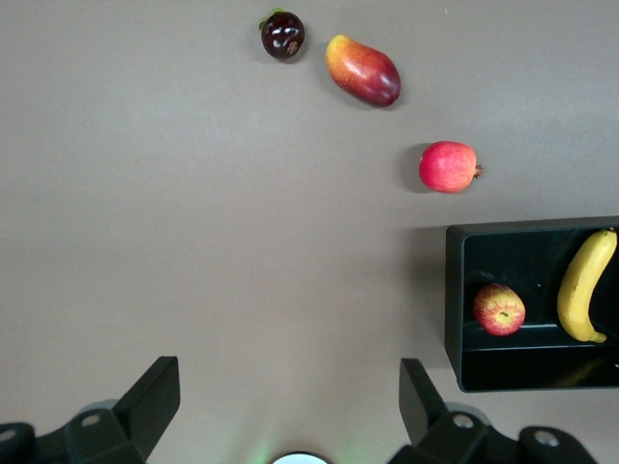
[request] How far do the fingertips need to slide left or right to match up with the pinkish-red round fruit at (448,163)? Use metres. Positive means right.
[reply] +0.195
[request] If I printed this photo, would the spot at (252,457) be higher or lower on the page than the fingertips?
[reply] lower
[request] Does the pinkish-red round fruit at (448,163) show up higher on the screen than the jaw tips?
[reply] yep
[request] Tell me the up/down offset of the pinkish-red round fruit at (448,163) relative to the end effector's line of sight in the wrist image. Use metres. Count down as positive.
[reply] -0.130
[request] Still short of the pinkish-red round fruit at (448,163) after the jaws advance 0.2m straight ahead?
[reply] yep
